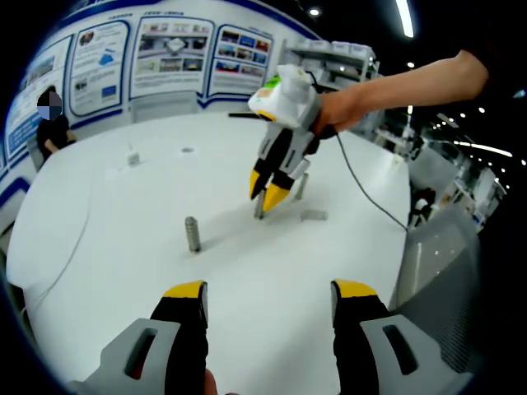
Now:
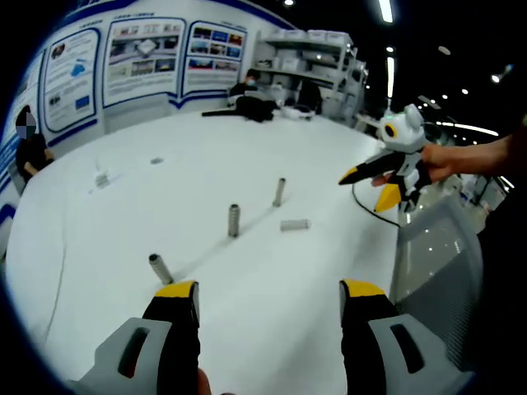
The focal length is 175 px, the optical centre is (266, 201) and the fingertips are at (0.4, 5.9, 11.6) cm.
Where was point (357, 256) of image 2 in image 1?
[370, 249]
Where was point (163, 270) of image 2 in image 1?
[195, 234]
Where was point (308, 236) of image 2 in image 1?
[325, 227]
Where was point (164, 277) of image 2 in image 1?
[193, 242]
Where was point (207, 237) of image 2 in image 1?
[233, 218]
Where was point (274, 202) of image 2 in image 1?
[296, 194]
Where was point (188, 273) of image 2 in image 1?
[214, 245]
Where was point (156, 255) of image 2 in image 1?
[191, 218]
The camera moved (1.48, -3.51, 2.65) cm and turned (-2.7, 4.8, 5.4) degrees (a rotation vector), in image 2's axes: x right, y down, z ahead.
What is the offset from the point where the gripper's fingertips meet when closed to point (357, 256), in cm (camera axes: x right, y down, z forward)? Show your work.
Match in image 1: (370, 249)
Lens distortion: large, but it mostly cancels out here
Corrected for the turn = (370, 249) rotated by (2.7, -4.8, -5.4) degrees = (354, 230)
Parallax in y = 230 - 256 = -26 px
Pixels from centre = 230 - 201 = 29 px
Depth = (focal length * move down - pixels from centre * move ahead) / parallax = (175 * (-3.51) - 29 * 2.65) / (-26) = (-614.25 - 76.85) / (-26) = -691.1 / (-26) = 26.6 cm
Right of the camera: about 15.9 cm
Down from the camera: about 9.6 cm
Offset = (right, down, depth) - fingertips = (15.9, 9.6, 26.6) - (0.4, 5.9, 11.6) = (15.5, 3.7, 15.0) cm
Between the fingers? no
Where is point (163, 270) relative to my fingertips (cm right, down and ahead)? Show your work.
Match in image 1: (195, 234)
Lens distortion: too large to triangulate
Estimated depth: about 16.0 cm
Right of the camera: about -11.5 cm
Down from the camera: about 7.7 cm
Offset = (right, down, depth) - fingertips = (-11.5, 7.7, 16.0) - (0.4, 5.9, 11.6) = (-11.9, 1.8, 4.4) cm
Between the fingers? no
